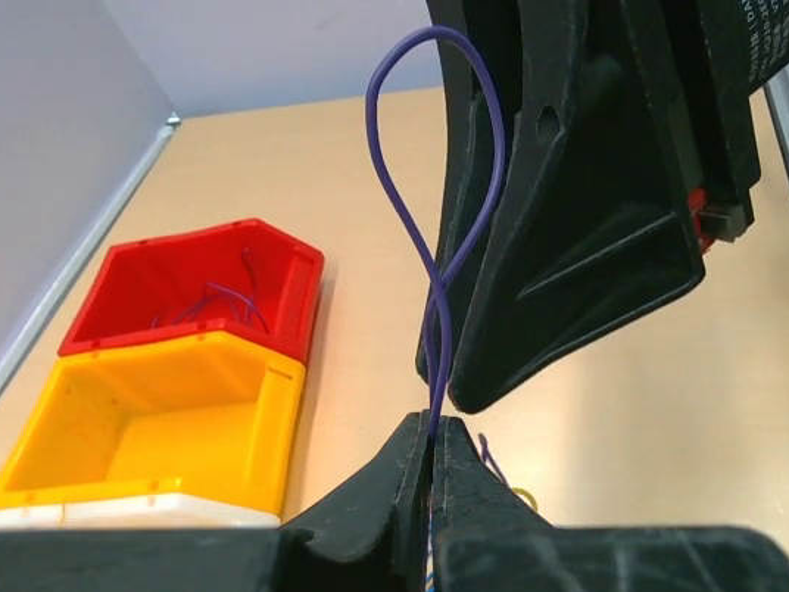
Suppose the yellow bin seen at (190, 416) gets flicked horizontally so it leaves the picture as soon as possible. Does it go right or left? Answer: Left.
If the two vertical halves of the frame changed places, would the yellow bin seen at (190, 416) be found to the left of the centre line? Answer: No.
